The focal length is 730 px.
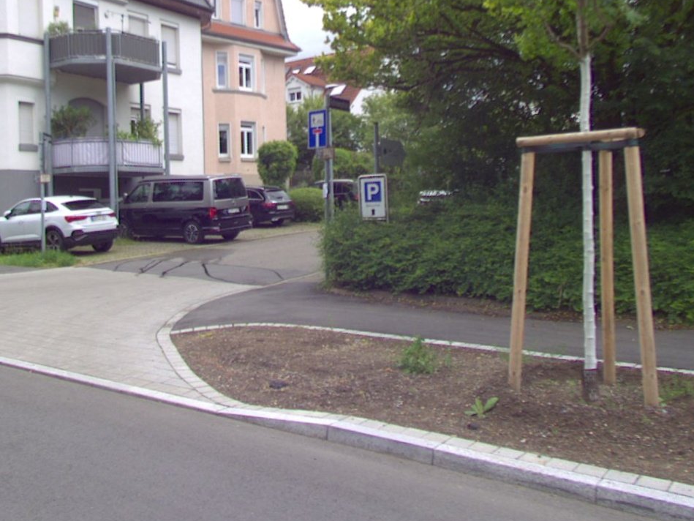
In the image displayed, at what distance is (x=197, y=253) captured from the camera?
738 inches

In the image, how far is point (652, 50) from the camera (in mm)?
8866

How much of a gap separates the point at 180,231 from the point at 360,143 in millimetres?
28694

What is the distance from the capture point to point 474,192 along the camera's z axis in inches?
461

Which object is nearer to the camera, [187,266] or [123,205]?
[187,266]

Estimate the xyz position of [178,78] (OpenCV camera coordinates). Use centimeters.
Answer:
(-670, -698, 2794)

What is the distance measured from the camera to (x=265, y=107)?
37.9m

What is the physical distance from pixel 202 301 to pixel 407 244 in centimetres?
317

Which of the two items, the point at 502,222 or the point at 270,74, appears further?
the point at 270,74

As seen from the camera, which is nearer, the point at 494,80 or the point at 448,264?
the point at 448,264

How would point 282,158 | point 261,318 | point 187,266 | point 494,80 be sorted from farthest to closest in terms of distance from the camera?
point 282,158
point 187,266
point 494,80
point 261,318

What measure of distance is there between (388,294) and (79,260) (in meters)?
9.17

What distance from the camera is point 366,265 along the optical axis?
1071cm

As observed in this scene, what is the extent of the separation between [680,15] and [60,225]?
14.3 metres

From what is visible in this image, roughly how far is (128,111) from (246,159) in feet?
36.7

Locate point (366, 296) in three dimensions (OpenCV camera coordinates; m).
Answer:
(0.25, 0.50, 10.81)

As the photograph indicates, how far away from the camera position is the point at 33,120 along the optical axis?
866 inches

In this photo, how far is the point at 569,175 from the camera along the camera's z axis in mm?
11106

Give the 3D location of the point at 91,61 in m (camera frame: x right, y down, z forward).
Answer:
(-7.96, -5.99, 21.52)

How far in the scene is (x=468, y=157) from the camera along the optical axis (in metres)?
12.1

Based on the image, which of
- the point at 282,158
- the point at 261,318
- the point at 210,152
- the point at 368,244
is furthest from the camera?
the point at 210,152

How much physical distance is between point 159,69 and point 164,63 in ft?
14.4

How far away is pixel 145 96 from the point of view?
26341 millimetres
